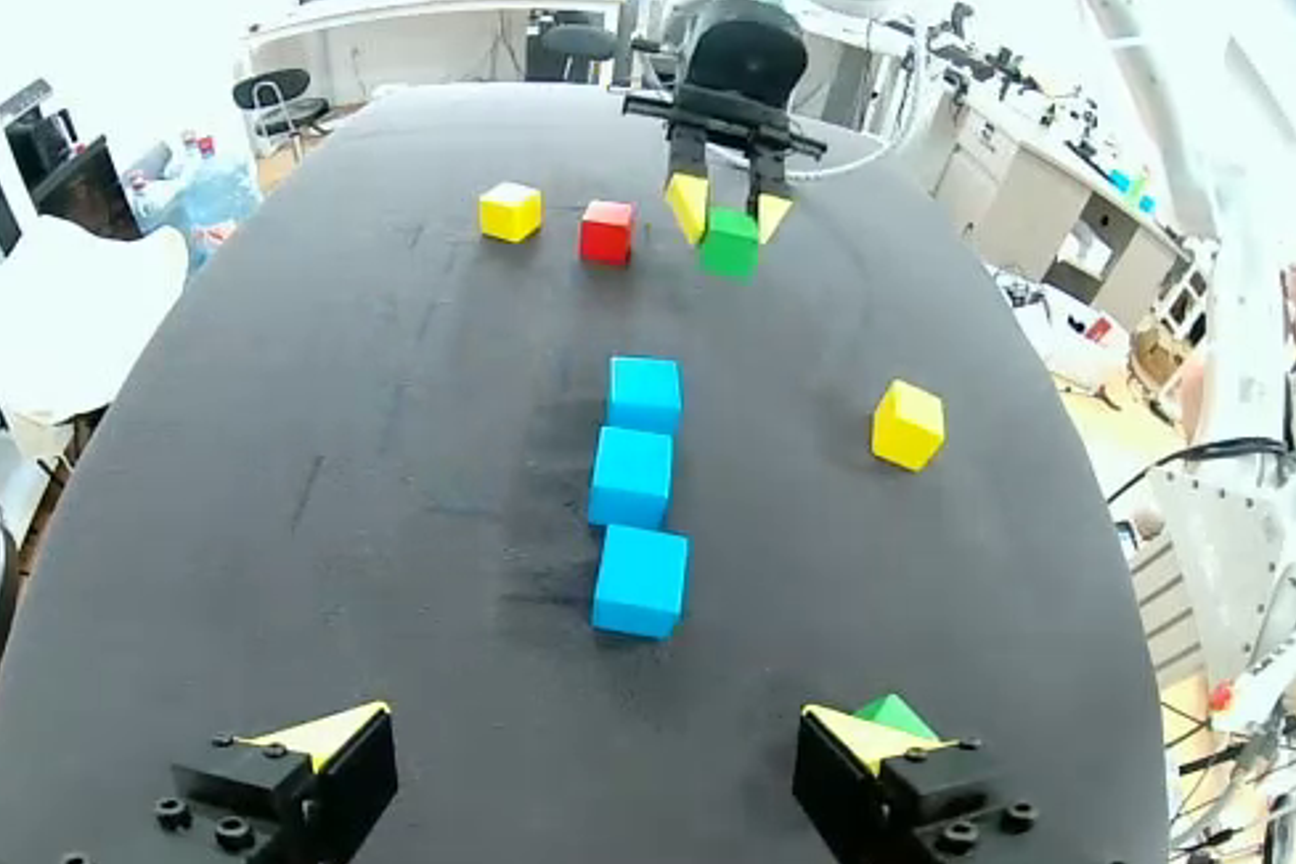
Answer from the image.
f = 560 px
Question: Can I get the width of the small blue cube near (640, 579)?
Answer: Approx. 3.2cm

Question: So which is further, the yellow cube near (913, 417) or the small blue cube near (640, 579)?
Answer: The yellow cube

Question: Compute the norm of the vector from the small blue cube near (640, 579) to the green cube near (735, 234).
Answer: Approx. 20.1cm

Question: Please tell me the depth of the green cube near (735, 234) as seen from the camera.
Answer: Approx. 27.2cm

